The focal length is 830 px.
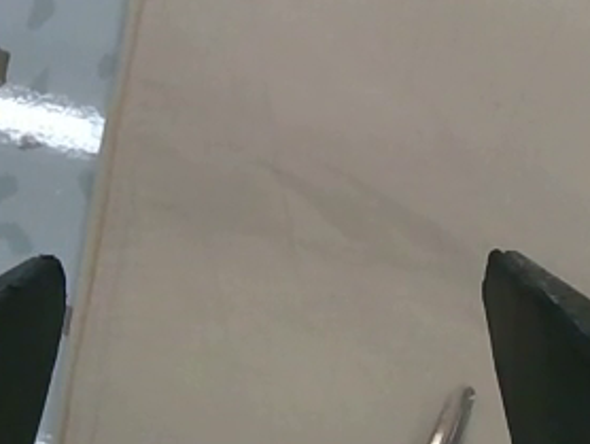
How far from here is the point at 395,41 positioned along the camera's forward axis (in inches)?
14.21

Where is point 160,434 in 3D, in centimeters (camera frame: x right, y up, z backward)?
(-5.3, -8.3, -34.1)

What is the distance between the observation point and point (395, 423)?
0.351m

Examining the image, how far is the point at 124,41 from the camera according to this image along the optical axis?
0.348 metres

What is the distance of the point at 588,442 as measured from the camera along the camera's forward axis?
0.096 meters

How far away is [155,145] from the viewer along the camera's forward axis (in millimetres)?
347

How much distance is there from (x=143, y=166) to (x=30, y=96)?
56 millimetres

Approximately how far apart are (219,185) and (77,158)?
0.060m

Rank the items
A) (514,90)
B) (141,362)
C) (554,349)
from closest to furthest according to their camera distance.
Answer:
(554,349) → (141,362) → (514,90)

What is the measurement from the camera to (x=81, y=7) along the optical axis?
0.351m

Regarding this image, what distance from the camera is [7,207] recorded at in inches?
13.49

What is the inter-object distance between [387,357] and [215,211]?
3.71 inches

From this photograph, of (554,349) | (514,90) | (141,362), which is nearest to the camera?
(554,349)

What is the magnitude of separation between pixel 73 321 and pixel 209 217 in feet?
0.222

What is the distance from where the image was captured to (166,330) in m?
0.344

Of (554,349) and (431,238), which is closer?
(554,349)

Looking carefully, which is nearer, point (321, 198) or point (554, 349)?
point (554, 349)

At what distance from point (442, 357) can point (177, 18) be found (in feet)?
0.602

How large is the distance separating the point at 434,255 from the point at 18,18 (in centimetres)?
20.4

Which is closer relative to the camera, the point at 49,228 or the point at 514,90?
the point at 49,228

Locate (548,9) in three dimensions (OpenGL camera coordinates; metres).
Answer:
(0.117, 0.098, -0.370)

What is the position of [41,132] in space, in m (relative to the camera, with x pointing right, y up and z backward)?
(-0.106, 0.038, -0.346)

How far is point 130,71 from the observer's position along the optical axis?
1.141ft
